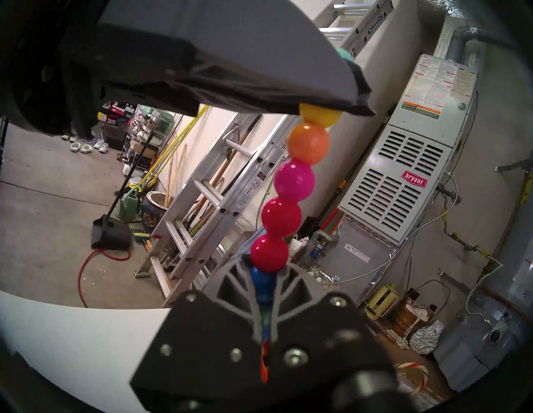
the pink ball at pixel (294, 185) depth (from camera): 3.9 in
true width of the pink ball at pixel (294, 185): 0.8 in
